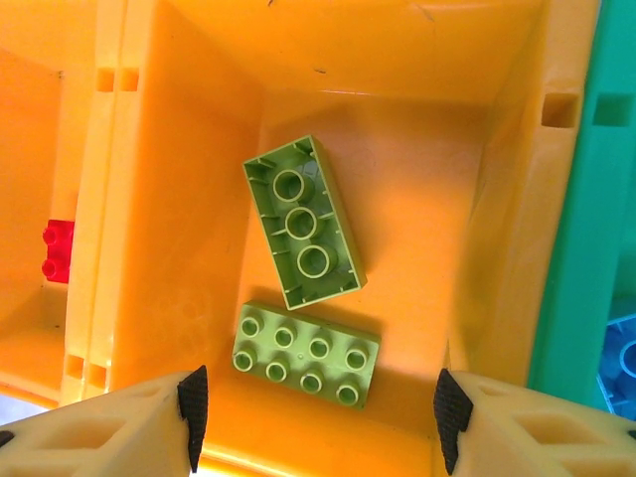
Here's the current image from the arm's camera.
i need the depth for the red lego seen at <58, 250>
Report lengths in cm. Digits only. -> 19.2
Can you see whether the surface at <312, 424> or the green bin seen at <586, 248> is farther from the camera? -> surface at <312, 424>
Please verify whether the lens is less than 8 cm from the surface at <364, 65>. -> no
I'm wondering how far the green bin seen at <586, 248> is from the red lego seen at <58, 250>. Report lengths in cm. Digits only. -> 21.6
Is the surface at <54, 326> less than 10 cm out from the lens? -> no
